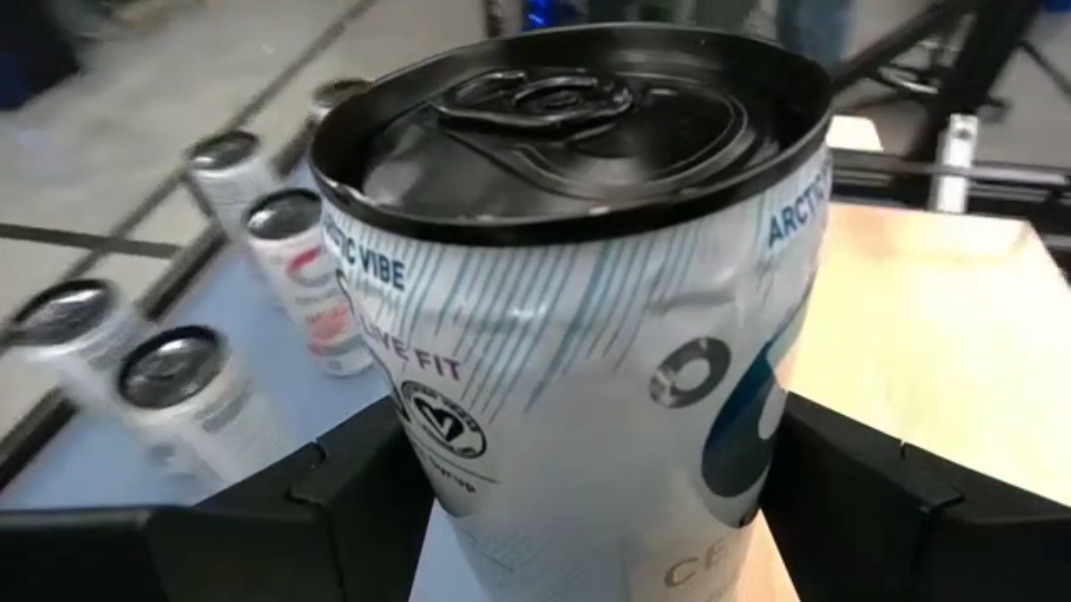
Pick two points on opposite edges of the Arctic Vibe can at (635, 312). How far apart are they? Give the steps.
True size ≈ 5.4 cm
Edges: (355, 312), (805, 312)
Size in the image = 805 - 355 = 450 px
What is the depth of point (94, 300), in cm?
32.4
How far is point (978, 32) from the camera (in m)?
0.545
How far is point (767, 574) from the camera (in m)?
0.229
